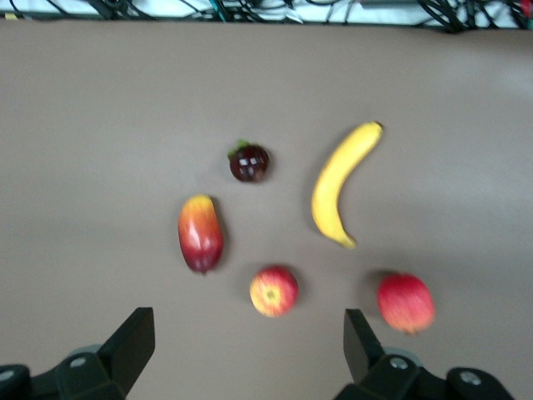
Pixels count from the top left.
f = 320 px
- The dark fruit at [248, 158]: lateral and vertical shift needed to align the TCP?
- Pointing the fingers straight at the dark fruit at [248, 158] calls for a shift of 20 mm to the left and 100 mm up.
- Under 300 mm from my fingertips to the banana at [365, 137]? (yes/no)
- No
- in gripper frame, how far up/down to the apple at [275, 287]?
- In the gripper's frame, the vertical correction needed to align with the apple at [275, 287] is 84 mm down.
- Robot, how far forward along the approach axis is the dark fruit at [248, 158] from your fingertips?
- The approach-axis offset between the TCP and the dark fruit at [248, 158] is 319 mm.
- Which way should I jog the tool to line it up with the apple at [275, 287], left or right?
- Horizontally, the apple at [275, 287] is offset from the gripper to the right.
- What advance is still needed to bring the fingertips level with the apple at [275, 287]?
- The approach-axis offset between the TCP and the apple at [275, 287] is 294 mm.
